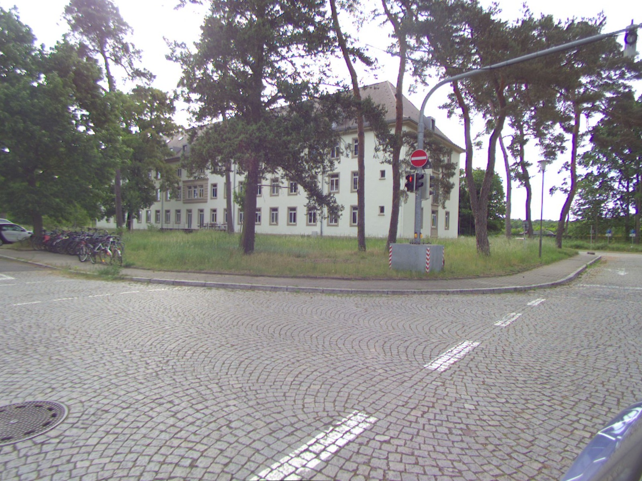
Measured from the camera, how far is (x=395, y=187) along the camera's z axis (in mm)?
20968

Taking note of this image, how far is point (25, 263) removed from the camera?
15.2m

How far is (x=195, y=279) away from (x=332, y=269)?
4.49m

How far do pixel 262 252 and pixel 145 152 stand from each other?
4427 cm

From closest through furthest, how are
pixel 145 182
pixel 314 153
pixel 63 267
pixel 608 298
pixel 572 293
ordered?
pixel 608 298 → pixel 572 293 → pixel 63 267 → pixel 314 153 → pixel 145 182

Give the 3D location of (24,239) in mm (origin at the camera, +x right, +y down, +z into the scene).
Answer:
(-17196, -42, 21829)

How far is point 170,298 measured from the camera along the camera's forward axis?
27.0ft

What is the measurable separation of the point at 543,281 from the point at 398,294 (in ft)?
19.7

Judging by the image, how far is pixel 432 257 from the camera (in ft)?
44.4

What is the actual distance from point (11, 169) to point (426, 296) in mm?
22652

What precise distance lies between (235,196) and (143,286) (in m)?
21.1

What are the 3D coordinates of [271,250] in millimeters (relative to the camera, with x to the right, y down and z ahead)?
(-2311, 445, 18401)

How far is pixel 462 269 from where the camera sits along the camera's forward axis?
14.7 meters

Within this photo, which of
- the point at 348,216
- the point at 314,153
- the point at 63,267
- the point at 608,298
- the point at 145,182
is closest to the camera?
the point at 608,298

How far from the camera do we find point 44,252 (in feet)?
63.6

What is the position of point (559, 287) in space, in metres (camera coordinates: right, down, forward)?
(7.33, 1.41, 12.91)

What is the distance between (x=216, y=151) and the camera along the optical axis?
1134cm

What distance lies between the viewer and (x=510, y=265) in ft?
56.2

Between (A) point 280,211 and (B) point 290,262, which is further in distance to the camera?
(A) point 280,211

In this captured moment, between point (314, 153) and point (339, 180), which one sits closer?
point (314, 153)

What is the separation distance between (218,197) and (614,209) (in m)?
75.7

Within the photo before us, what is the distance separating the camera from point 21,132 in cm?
1867

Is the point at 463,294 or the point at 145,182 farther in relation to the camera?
the point at 145,182
